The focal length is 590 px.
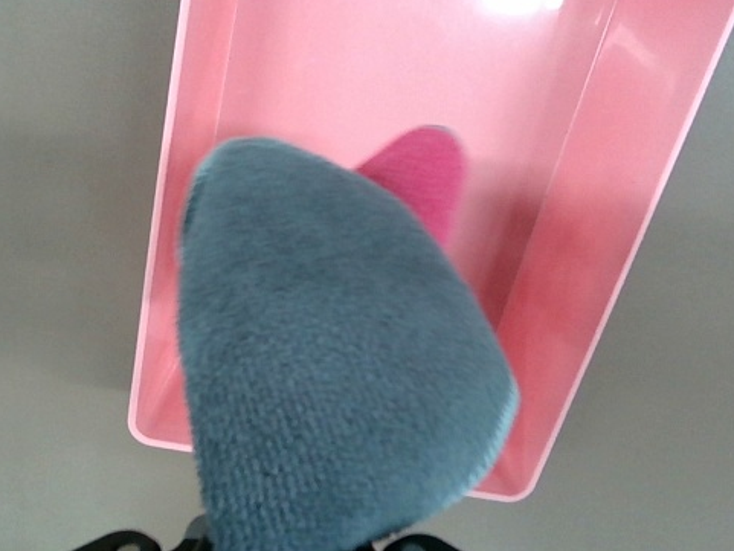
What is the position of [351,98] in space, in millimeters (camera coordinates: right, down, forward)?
(-10, -108, 361)

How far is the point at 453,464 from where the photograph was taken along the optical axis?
121mm

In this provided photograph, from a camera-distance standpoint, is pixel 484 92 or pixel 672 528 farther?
pixel 672 528

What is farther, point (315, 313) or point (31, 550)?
point (31, 550)

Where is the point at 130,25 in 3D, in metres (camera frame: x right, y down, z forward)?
(-0.138, -0.146, 0.334)

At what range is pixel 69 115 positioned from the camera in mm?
348

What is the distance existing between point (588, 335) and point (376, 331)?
23.3 cm

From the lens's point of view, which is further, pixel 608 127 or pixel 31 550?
pixel 31 550

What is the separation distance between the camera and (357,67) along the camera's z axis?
0.355 m

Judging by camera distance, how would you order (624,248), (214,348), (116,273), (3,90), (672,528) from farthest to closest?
(672,528) → (116,273) → (3,90) → (624,248) → (214,348)

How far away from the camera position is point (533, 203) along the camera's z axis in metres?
0.398

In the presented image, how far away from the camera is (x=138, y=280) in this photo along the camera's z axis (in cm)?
39.0

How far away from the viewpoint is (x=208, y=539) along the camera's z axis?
0.370 ft

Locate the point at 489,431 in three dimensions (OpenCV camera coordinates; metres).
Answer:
(0.026, 0.034, 0.129)

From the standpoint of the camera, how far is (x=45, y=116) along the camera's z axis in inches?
13.66

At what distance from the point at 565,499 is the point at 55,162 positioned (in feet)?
1.510

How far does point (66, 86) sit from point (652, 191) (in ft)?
1.095

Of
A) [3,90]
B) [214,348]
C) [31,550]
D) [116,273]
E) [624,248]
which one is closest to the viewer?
[214,348]

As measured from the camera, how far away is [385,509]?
110 millimetres

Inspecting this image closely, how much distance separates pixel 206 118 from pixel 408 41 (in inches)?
5.02

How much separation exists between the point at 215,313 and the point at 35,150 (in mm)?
293

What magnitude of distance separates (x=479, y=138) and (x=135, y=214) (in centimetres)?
22.7

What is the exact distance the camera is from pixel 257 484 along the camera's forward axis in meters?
0.104
